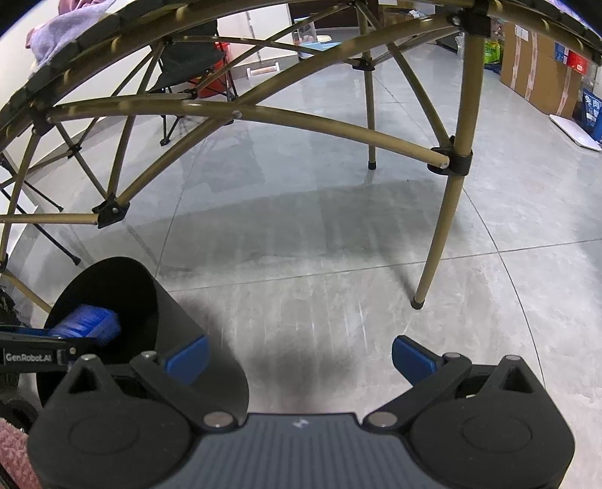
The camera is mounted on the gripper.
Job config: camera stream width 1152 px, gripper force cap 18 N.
Question: Which one is farther, camera-wise: the pack seen at column 88, row 322 or point column 135, row 403?
Answer: the pack seen at column 88, row 322

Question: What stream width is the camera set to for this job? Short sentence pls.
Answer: The camera stream width is set to 1152 px.

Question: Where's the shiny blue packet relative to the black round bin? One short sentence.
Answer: The shiny blue packet is in the black round bin.

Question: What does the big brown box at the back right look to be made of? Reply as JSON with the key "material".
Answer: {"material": "cardboard"}

Question: How much distance separates the camera from point column 225, row 260?
Answer: 61.0 cm

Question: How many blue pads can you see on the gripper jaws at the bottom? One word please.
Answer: Two

